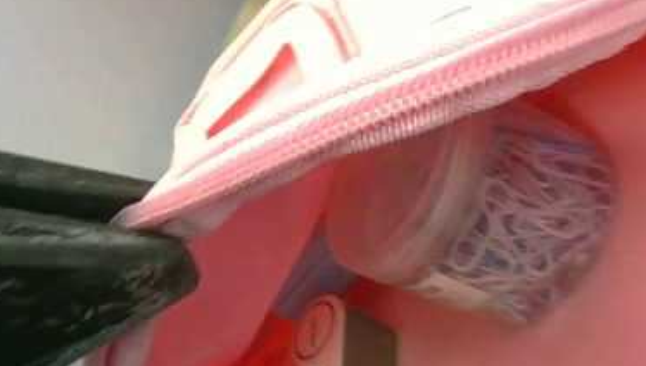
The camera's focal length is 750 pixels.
> Estimate the distance from the camera to the spot at 370,361. I need it in centimetres. Tell me briefly.
It's 22.9cm away.
> So which is further, the spot at 175,19 or the spot at 491,40? Tell me briefly.
It's the spot at 175,19.
> What depth does the camera see the spot at 275,64 at? I need it in centimetres. Tell me briefly.
The depth is 40.2cm.
> farther from camera: the spot at 408,228 or the spot at 272,50? Tell me briefly.
The spot at 272,50 is the more distant one.
> Please tell me the depth of the spot at 44,282 as seen from the camera. I need it in centimetres. Tell me briefly.
Its depth is about 11.4cm.
> Straight-line distance, the spot at 272,50 to the spot at 44,282? I need it in centimetres. Tell me briefly.
~30.3cm
